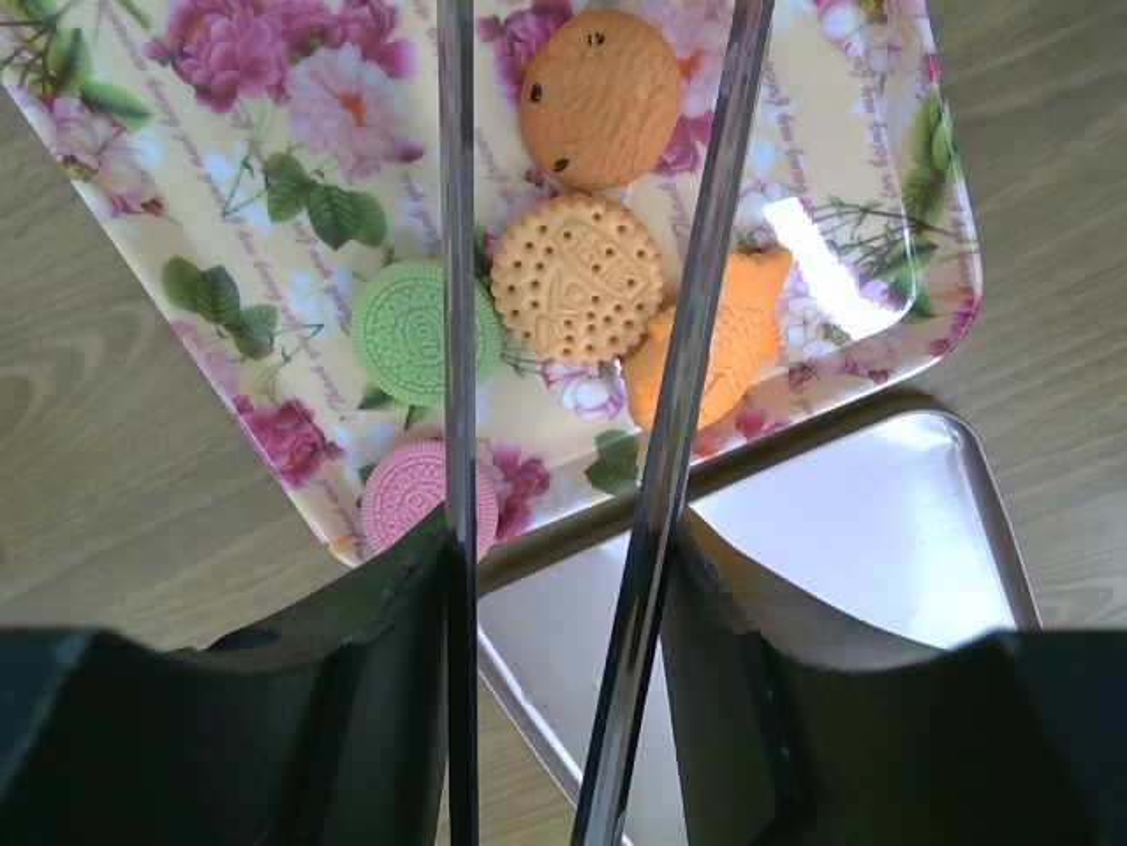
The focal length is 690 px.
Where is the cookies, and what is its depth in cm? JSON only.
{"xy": [576, 277], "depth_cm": 18.9}
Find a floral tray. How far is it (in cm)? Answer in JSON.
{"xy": [229, 178], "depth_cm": 19.1}
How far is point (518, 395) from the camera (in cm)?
21.6
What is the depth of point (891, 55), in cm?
17.4
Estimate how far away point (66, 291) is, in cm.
20.8
